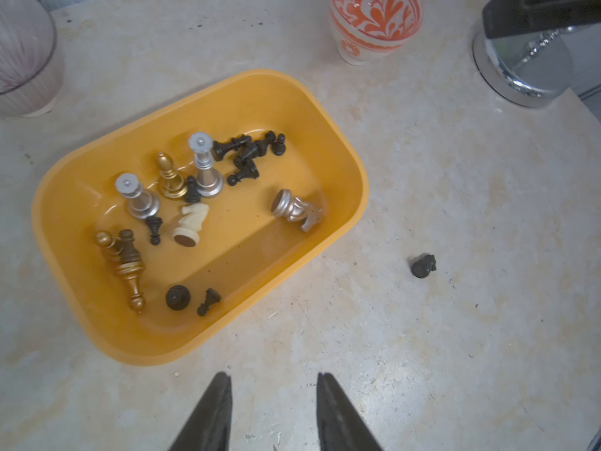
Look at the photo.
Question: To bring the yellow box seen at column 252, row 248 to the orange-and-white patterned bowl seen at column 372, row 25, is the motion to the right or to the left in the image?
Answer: Right.

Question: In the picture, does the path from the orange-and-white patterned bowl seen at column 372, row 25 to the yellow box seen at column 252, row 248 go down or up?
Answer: Down.

